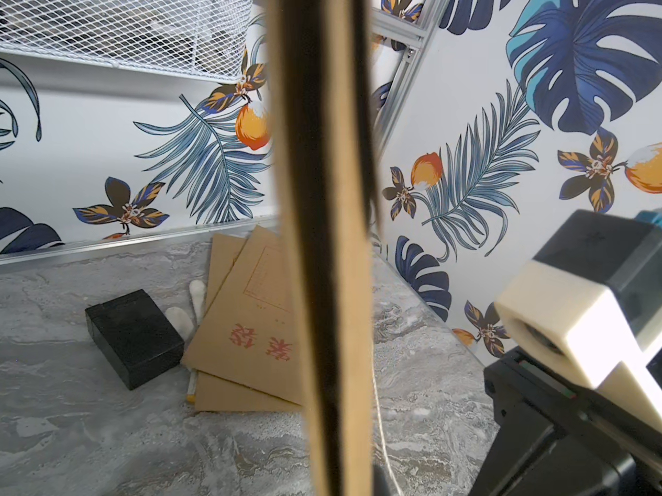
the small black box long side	0.108 metres.
